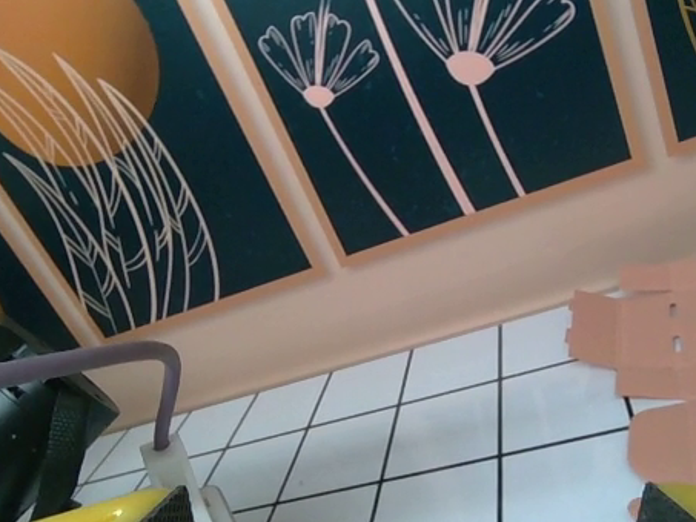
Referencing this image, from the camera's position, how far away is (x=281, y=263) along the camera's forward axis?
2.282ft

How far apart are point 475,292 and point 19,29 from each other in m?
0.541

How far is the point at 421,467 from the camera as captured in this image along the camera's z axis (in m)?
0.472

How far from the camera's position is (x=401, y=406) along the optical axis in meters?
0.564

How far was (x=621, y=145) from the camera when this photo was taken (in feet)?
1.840

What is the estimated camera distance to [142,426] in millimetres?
784

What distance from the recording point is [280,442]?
1.971ft

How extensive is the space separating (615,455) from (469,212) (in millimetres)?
298

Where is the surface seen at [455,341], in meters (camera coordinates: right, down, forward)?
(0.113, 0.085, 0.626)

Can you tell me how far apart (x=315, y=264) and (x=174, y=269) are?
174mm

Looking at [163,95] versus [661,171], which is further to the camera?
[163,95]

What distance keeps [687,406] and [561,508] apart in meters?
0.118

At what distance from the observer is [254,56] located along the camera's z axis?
2.000 feet

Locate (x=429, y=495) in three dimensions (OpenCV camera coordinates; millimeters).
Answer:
(61, 175, 441)

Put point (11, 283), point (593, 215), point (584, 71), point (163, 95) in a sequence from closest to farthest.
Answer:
point (584, 71) → point (593, 215) → point (163, 95) → point (11, 283)

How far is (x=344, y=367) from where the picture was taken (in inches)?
27.18

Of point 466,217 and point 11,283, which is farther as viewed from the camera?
point 11,283

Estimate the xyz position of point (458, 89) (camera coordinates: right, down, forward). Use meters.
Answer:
(0.105, -0.162, 0.577)

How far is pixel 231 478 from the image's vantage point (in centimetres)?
58.3

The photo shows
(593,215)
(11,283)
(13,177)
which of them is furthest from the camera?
(11,283)

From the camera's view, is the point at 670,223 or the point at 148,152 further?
the point at 148,152

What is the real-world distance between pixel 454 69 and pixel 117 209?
0.407 metres

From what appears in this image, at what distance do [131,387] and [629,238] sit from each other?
0.639 m
